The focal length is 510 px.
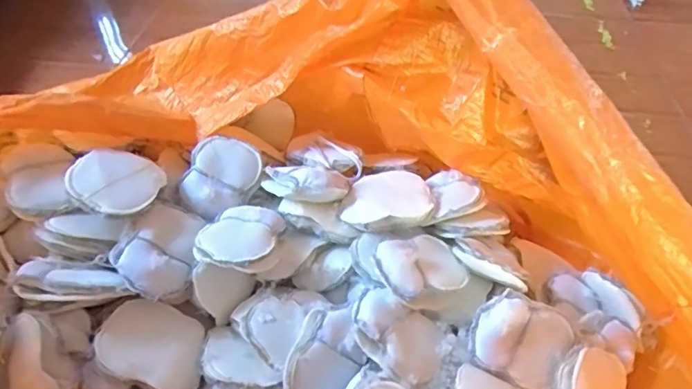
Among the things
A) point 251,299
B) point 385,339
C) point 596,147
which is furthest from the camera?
point 251,299

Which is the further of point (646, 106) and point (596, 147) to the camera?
point (646, 106)

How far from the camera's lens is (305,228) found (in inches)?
37.81

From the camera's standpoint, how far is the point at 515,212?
118.4 centimetres

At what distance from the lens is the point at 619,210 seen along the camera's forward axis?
72.7 cm

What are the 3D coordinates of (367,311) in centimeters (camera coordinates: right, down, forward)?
(3.4, 19.2, 83.0)

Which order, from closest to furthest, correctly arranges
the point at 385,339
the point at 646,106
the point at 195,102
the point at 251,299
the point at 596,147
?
the point at 596,147
the point at 385,339
the point at 251,299
the point at 195,102
the point at 646,106

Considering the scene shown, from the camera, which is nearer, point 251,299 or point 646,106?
point 251,299

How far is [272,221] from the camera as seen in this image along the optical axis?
914 millimetres

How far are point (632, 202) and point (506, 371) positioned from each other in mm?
339

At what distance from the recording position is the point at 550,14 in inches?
73.59

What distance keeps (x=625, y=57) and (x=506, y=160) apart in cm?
105.1

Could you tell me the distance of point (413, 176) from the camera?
3.431 ft

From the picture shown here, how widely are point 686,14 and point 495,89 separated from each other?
147.5 cm

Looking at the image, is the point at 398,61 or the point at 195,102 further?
the point at 195,102

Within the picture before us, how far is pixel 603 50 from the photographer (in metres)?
1.761

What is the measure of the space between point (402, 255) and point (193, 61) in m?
0.603

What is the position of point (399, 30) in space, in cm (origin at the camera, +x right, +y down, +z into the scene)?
(10.0, -30.7, 95.0)

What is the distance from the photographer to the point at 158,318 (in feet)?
2.823

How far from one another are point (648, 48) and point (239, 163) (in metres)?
1.514

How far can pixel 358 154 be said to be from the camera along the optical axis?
1107mm

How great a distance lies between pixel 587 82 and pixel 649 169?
0.149m

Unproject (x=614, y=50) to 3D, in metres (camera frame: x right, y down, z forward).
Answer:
(0.927, -0.496, 1.758)
